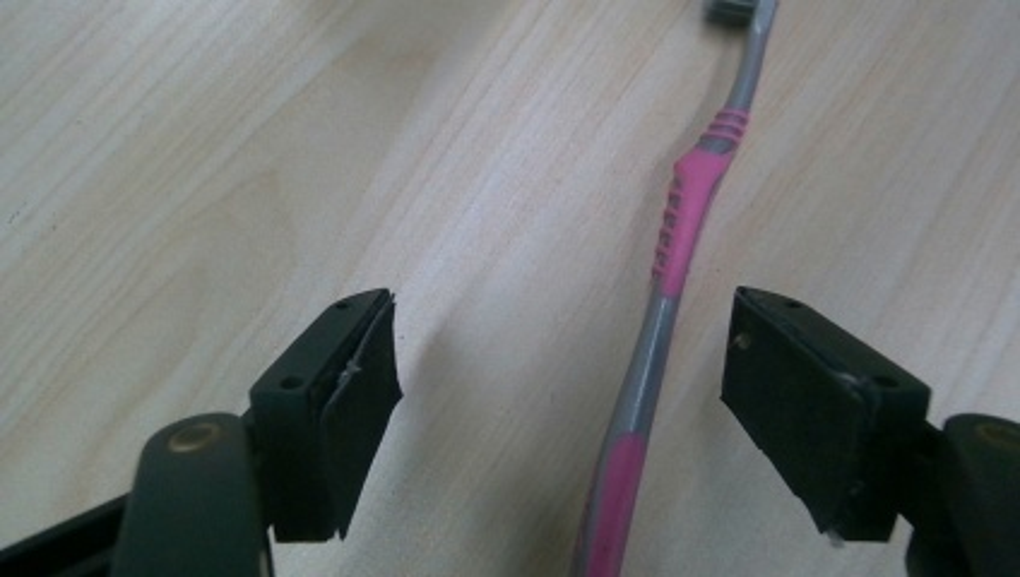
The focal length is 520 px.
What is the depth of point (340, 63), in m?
0.142
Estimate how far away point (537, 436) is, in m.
0.124
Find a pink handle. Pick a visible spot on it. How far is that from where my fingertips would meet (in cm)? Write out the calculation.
Where the fingertips would meet: at (554, 323), depth ~ 11.4 cm
Pink handle: at (698, 169), depth ~ 12.3 cm
Forward = object depth - fingertip depth = 12.3 - 11.4 = 0.9 cm
Right of the fingertips ~ 3.5 cm
Down from the fingertips ~ -3.6 cm
Straight-line distance = sqrt(forward**2 + right**2 + down**2) = sqrt(0.9**2 + 3.5**2 + (-3.6)**2) = 5.1 cm
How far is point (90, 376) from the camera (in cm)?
12.8
